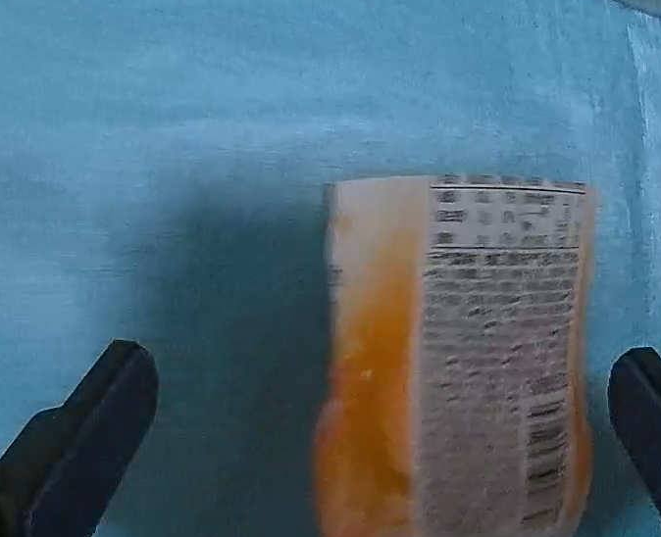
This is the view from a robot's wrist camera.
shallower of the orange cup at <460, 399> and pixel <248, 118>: The orange cup at <460, 399>
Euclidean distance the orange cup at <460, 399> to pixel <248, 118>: 91 millimetres
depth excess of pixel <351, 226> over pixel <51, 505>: 37 millimetres
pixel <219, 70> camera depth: 152 millimetres
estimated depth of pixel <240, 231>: 153 millimetres
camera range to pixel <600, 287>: 159 millimetres
